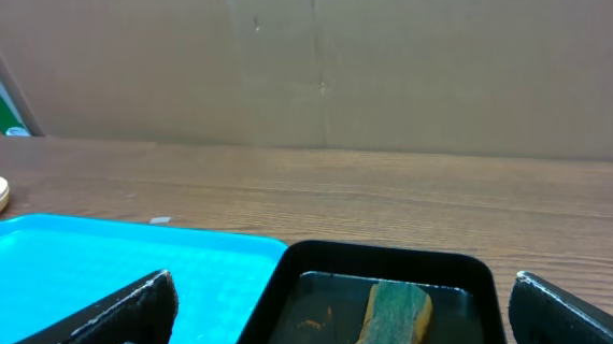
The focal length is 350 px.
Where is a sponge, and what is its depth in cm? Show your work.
Position in the image: (400, 304)
Edges: (364, 315), (423, 334)
Size in pixels = √((423 − 364)² + (334 − 315)²) = 62 px
Physical size ≈ 4.7 cm
Distance = focal length × physical size ÷ size in pixels = 350 × 4.7 ÷ 62 = 26.5 cm
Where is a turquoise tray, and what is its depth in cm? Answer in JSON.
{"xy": [72, 258], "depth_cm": 39.7}
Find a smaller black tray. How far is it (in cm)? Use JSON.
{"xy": [304, 324], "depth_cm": 30.0}
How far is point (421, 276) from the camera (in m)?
0.327
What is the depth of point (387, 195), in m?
0.501
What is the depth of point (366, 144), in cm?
64.8
